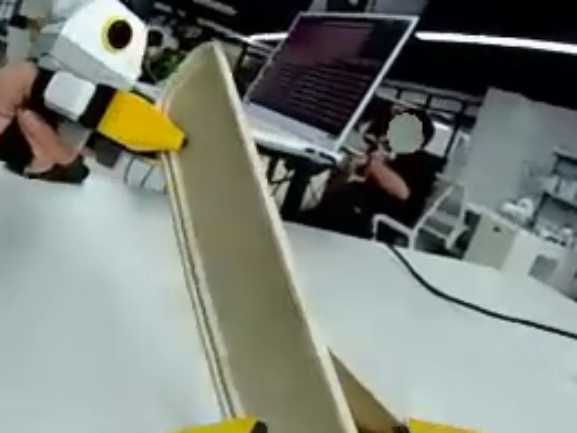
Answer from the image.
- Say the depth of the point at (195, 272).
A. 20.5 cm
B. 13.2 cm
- A. 20.5 cm
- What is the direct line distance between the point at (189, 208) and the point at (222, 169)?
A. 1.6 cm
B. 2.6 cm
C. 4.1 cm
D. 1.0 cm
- B. 2.6 cm
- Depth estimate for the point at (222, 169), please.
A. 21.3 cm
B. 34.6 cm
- A. 21.3 cm
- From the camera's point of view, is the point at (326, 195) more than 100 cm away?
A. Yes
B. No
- A. Yes
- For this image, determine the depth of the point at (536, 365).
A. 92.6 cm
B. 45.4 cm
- B. 45.4 cm
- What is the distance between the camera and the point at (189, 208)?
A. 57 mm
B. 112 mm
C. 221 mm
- C. 221 mm
